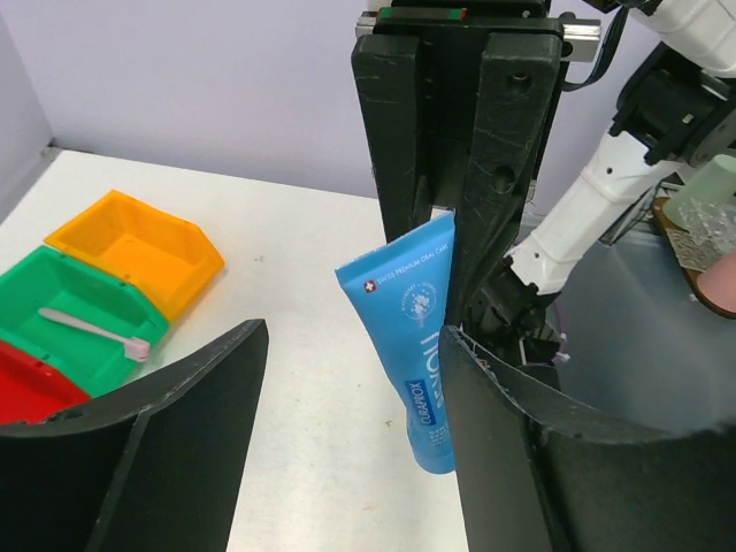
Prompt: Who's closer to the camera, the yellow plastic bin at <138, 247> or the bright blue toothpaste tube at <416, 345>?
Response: The bright blue toothpaste tube.

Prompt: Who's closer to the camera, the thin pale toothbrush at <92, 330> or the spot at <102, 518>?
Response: The spot at <102, 518>.

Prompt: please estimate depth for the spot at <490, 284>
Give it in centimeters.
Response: 59.1 centimeters.

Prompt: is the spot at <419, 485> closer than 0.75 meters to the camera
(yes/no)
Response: Yes.

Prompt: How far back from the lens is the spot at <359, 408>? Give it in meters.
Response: 0.570 meters.

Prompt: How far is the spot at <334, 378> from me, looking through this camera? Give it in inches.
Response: 23.3 inches.

